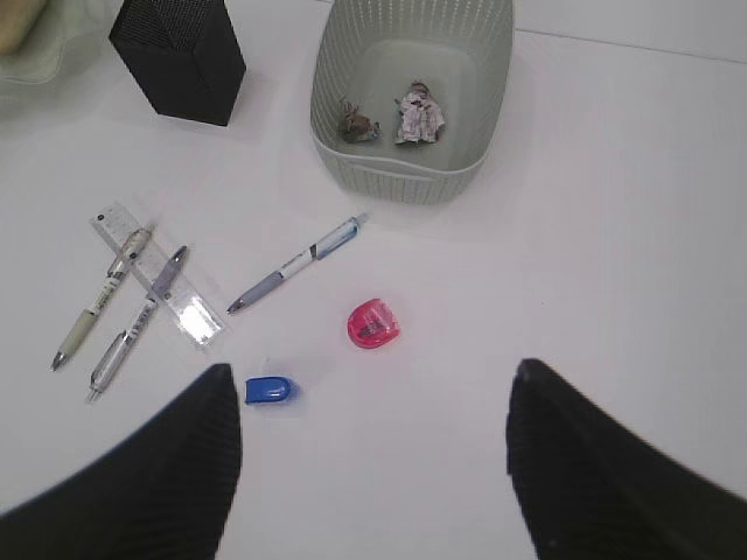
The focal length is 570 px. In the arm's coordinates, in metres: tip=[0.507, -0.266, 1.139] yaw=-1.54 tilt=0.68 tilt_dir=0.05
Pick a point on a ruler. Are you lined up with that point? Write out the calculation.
Ruler: pixel (193, 313)
Where the gripper would land if lowered vertically: (370, 397)
Error right in the image ≈ -0.154 m
Error up in the image ≈ 0.074 m
Image right, in the arm's axes = (cos(yaw), sin(yaw)) = (cos(-1.54), sin(-1.54)) = (0.031, -1.000)
Image up, in the arm's axes = (-sin(yaw), cos(yaw)) = (1.000, 0.031)
Move = error right × image right + error up × image up = -0.154 × (0.031, -1.000) + 0.074 × (1.000, 0.031) = (0.069, 0.156) m
New position = tip + move = (0.507, -0.266) + (0.069, 0.156) = (0.576, -0.110) m
Distance to move = √(0.069² + 0.156²) = 0.171 m
Lined up (within 0.02 m)? 0.171 ≥ 0.02, so no
